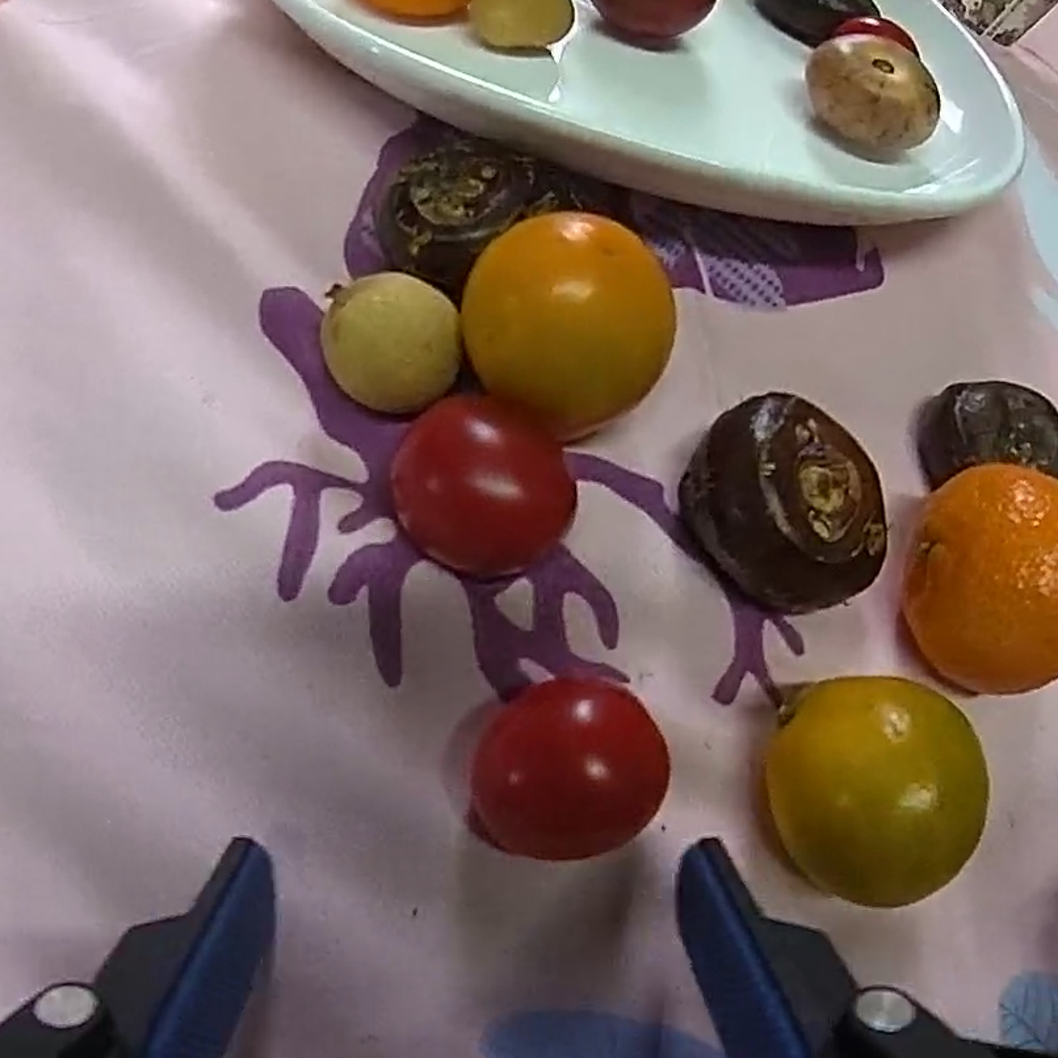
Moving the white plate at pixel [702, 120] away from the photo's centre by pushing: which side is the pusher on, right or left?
left
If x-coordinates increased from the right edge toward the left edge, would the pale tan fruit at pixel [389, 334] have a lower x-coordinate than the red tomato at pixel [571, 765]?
no
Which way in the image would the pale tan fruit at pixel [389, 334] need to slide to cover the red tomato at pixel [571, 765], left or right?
right
